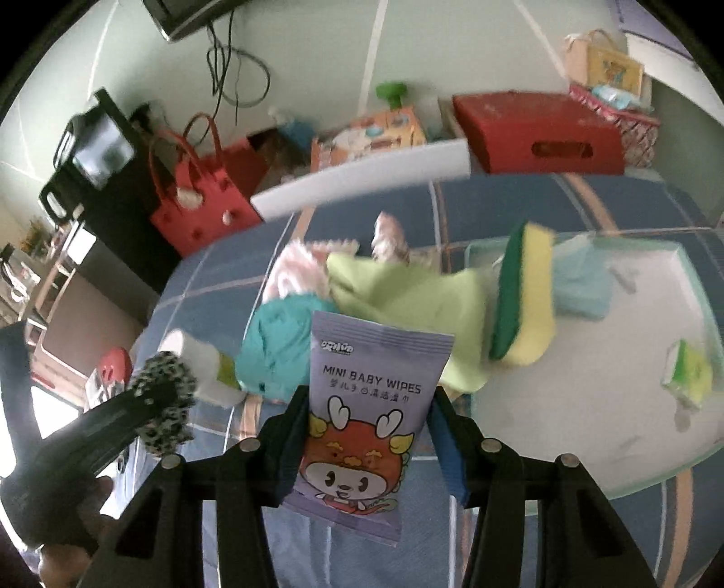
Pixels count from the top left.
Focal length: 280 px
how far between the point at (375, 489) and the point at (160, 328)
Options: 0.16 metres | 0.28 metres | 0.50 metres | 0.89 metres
0.50 metres
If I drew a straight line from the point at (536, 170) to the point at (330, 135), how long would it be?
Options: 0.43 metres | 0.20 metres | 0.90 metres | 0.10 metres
0.43 metres
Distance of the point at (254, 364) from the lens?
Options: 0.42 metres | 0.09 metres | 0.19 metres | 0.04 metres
0.19 metres
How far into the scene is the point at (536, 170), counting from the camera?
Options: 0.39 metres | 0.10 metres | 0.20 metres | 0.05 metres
0.39 metres
